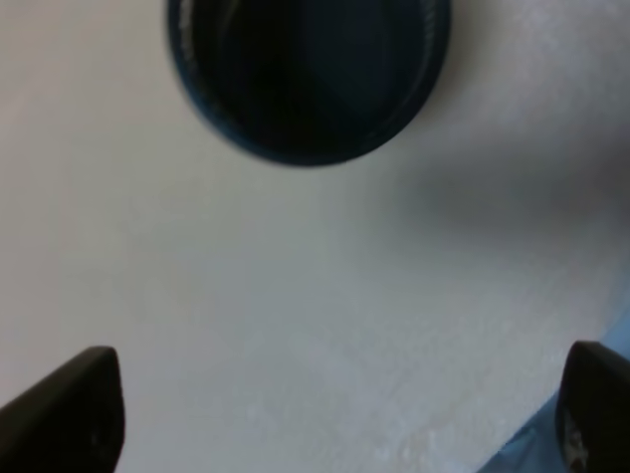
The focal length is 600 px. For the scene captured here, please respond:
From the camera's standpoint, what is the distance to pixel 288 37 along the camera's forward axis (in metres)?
0.280

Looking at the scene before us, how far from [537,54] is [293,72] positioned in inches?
4.57

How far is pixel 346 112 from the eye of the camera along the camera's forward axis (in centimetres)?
28.2

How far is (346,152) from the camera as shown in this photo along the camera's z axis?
0.209m

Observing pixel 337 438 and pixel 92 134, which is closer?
pixel 92 134

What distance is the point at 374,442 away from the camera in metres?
0.320

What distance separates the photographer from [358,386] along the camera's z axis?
0.314 metres

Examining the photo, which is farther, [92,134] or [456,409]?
[456,409]

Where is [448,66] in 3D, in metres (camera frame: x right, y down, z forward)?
(0.063, -0.081, 0.289)

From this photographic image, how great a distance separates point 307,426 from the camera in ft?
1.042

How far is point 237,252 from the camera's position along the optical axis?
0.990 ft

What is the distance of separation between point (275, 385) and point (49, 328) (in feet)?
0.385

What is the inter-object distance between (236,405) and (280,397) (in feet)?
0.076

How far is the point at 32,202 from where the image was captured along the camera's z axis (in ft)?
0.973

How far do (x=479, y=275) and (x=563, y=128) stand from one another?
8.1 centimetres

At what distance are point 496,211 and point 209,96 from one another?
0.527ft

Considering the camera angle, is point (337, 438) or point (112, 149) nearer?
point (112, 149)

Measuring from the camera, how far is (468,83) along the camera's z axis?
11.42 inches

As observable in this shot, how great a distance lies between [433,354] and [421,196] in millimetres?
82

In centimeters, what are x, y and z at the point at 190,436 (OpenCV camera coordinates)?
(-6.5, 10.4, 31.7)

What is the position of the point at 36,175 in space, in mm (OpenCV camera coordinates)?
(-135, -29, 295)
